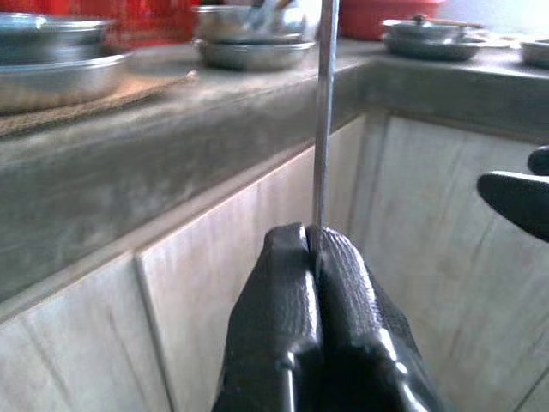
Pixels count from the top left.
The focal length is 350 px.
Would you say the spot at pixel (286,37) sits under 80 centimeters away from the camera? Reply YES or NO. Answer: YES
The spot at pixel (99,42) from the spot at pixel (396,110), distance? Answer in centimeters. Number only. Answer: 49.5
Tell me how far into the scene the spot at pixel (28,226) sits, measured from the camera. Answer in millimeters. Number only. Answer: 188
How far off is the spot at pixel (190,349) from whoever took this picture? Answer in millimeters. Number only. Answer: 356
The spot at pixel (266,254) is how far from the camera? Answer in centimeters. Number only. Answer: 7.7
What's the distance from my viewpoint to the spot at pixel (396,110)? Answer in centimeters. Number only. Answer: 60.6
